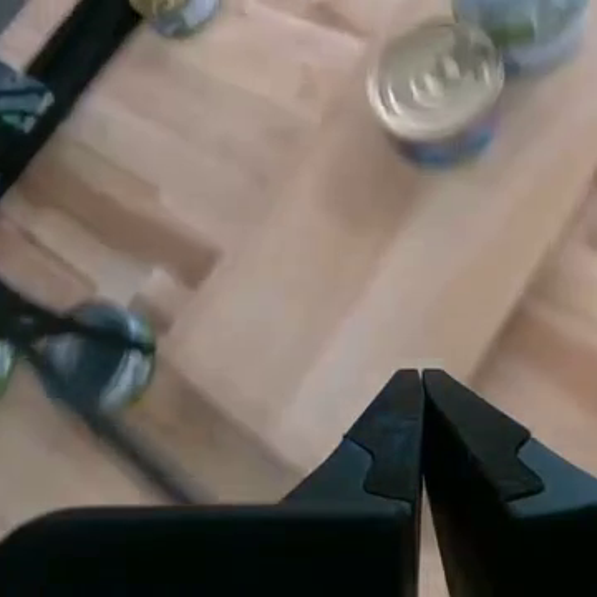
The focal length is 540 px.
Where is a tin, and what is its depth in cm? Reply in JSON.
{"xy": [436, 75], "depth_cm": 33.5}
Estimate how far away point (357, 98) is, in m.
0.401
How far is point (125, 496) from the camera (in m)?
0.406
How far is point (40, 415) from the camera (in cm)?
45.2
